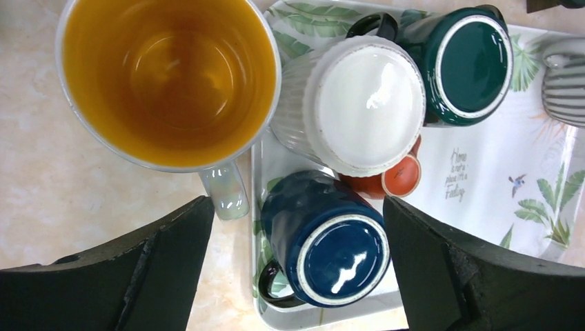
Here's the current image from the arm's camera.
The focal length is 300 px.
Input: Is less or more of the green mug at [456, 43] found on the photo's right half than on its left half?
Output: More.
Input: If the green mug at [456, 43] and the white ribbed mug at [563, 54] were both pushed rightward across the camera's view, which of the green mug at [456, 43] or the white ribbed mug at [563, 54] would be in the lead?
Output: The white ribbed mug.
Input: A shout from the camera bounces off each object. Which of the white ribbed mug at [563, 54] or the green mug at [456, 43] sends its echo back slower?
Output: The white ribbed mug.
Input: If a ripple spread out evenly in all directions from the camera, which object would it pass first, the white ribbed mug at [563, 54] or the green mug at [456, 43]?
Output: The green mug.
